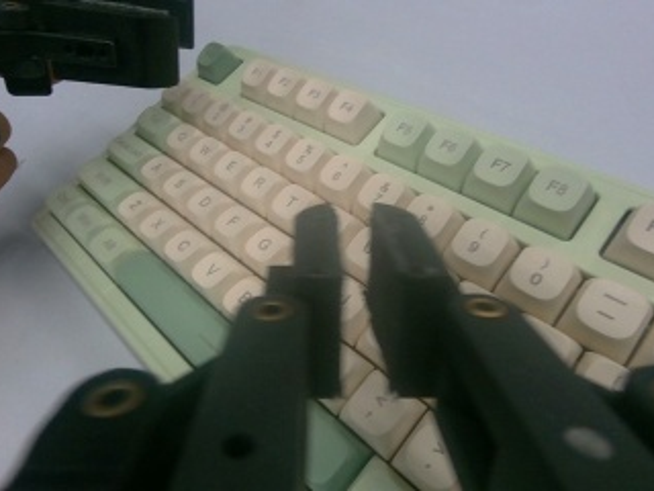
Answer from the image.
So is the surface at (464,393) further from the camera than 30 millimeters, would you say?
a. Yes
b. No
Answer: a
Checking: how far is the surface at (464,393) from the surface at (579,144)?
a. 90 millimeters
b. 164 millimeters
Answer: b
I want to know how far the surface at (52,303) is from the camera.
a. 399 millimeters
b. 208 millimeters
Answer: b
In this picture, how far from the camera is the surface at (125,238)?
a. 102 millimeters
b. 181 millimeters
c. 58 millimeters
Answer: b
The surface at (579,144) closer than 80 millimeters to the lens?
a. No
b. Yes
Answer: a
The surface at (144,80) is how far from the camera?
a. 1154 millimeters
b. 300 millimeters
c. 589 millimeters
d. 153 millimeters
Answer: d
